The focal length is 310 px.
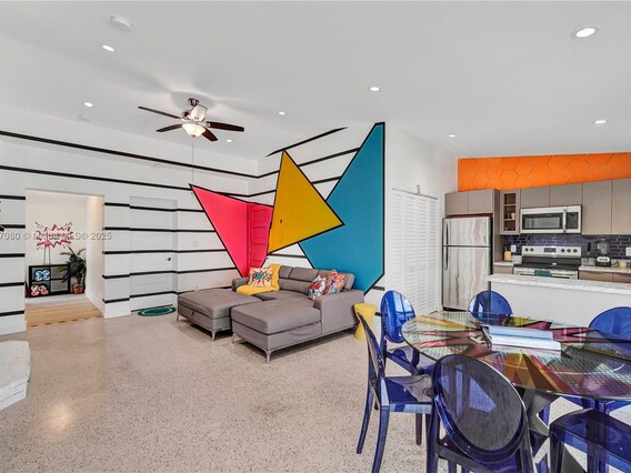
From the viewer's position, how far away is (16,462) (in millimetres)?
2057

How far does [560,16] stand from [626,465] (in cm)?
262

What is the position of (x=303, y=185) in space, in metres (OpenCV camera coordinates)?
(-0.21, -0.92, 5.77)

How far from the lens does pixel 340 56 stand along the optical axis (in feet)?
9.33

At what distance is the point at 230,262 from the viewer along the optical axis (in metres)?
7.14

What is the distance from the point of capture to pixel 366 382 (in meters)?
3.09

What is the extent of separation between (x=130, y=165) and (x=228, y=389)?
4675 mm

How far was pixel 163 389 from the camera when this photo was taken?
3.00 m

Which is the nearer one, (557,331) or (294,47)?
(557,331)

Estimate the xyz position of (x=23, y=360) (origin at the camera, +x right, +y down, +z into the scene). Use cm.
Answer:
(-294, 125, 327)

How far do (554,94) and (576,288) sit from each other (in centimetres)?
195

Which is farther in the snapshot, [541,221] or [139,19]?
[541,221]

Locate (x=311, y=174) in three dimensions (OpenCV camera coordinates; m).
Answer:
(-0.07, -1.09, 5.57)

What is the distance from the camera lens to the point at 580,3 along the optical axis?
6.46 feet

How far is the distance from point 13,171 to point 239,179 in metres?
3.63

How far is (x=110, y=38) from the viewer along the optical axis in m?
2.80

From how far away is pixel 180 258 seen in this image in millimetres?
6413

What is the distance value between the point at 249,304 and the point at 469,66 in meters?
3.76

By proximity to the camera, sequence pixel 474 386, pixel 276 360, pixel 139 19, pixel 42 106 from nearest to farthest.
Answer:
pixel 474 386 → pixel 139 19 → pixel 276 360 → pixel 42 106

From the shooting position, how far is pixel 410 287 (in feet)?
16.4

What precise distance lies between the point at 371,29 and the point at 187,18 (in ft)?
4.68

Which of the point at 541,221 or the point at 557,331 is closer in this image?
the point at 557,331

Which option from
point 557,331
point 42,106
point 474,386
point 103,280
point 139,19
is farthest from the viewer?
point 103,280
